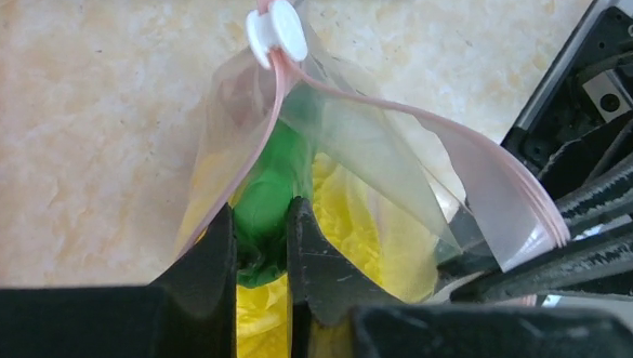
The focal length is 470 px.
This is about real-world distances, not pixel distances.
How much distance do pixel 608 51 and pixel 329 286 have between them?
54.9 centimetres

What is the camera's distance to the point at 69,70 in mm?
391

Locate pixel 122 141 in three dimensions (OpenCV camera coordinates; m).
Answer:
(-0.173, -0.033, 0.400)

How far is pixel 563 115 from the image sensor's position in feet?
1.642

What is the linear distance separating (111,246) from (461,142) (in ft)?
1.181

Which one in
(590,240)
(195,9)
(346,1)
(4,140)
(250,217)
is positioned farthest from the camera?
(346,1)

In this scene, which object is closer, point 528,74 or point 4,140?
point 4,140

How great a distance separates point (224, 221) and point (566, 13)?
0.530m

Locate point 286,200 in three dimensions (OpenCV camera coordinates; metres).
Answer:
(-0.009, 0.006, 0.141)

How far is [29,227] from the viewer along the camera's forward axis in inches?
14.87

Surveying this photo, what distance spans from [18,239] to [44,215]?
2.8 cm

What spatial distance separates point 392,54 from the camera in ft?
1.536

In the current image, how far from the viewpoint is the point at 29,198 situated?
0.379 m

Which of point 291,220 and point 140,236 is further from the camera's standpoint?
point 140,236

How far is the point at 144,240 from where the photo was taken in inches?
15.80

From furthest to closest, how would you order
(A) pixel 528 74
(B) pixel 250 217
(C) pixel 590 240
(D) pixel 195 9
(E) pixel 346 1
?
(A) pixel 528 74 → (E) pixel 346 1 → (D) pixel 195 9 → (B) pixel 250 217 → (C) pixel 590 240

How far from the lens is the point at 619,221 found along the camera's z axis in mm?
106

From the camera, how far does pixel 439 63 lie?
0.480 metres

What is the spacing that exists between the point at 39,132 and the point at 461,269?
38.9 centimetres

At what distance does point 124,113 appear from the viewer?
1.317ft

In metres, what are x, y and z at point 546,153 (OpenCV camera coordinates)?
(0.230, -0.027, 0.494)

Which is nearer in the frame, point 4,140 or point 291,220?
point 291,220

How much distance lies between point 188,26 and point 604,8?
1.473 ft
